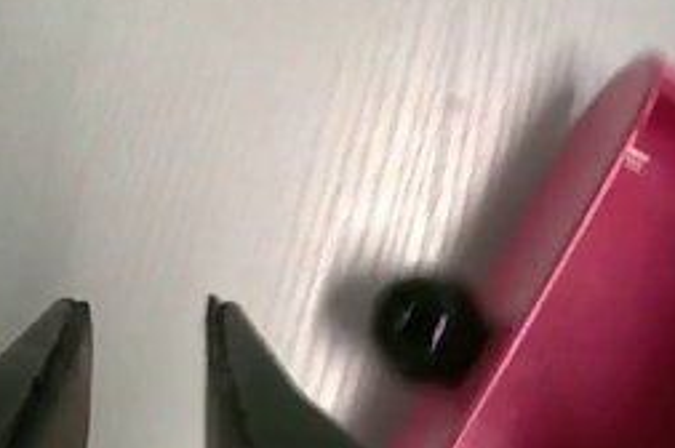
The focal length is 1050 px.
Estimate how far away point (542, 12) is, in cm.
30.3
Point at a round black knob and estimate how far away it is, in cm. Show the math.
Location: (430, 329)
Edge pixels: (374, 330), (489, 330)
Span in pixels = 489 - 374 = 115 px
True span ≈ 2.8 cm
Distance = focal length × true span / span in pixels = 1050 × 2.8 / 115 = 25.6 cm
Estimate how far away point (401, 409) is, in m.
0.296
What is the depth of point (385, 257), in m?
0.299
